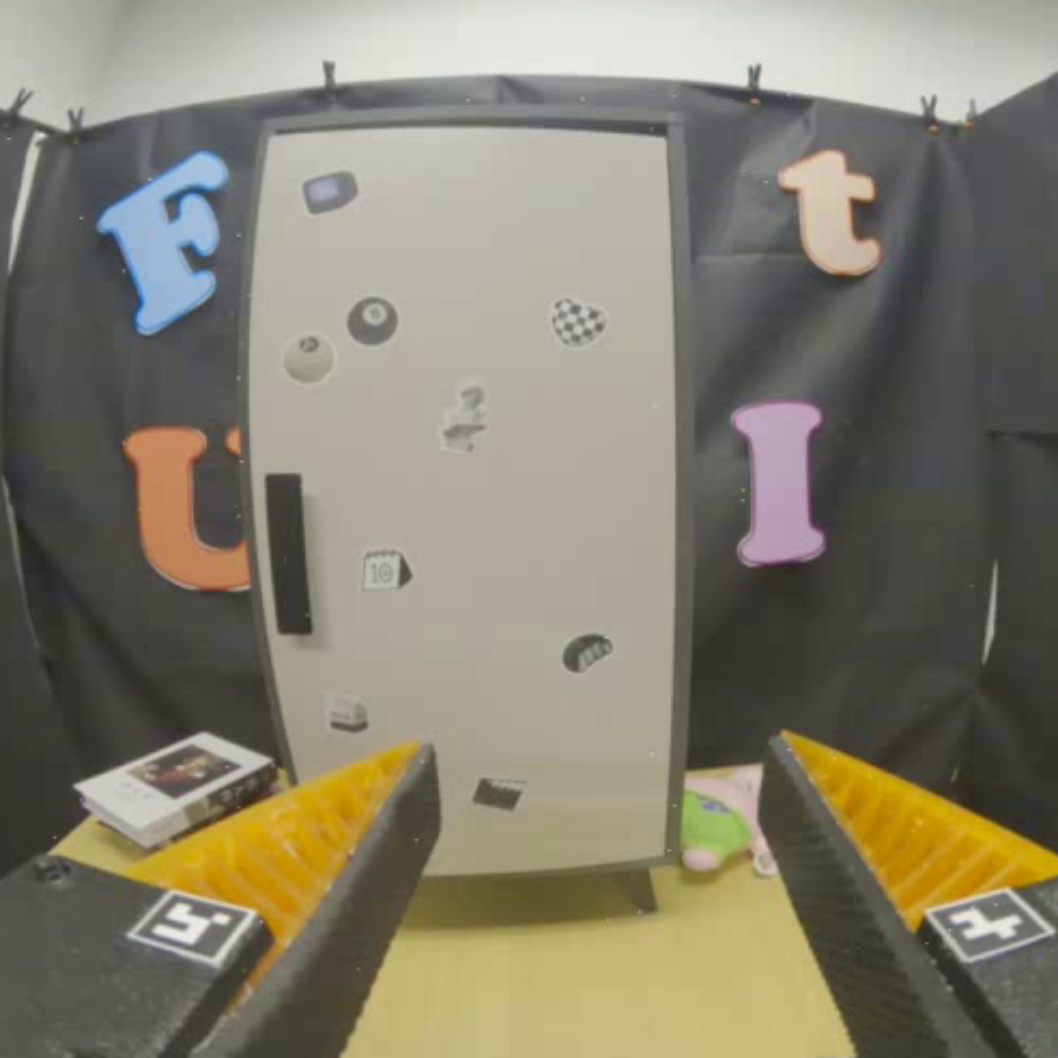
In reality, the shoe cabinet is 38.1 cm wide.
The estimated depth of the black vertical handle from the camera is 55.5 cm.
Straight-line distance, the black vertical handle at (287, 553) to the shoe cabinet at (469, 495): 17.1 cm.
